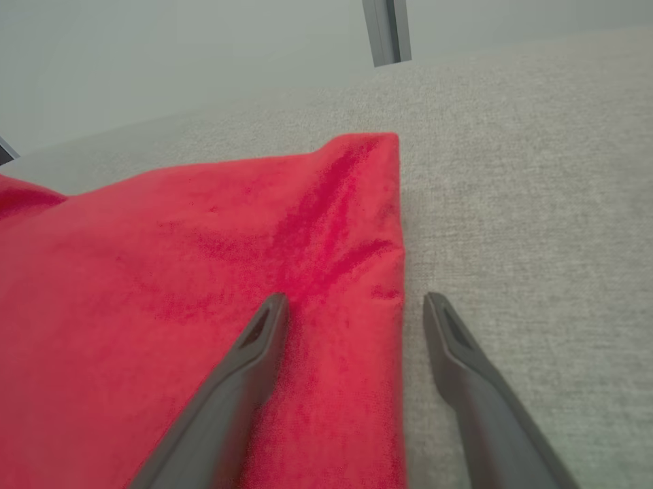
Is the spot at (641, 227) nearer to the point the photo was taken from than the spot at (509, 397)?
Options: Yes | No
No
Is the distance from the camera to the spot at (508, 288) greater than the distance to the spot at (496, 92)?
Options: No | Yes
No
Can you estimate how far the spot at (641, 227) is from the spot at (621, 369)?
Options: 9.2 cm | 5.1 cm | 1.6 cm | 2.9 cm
5.1 cm
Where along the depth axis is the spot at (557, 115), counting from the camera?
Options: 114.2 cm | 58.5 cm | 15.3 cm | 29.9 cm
15.3 cm
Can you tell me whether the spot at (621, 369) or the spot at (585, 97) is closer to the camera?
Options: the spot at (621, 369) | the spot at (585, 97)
the spot at (621, 369)
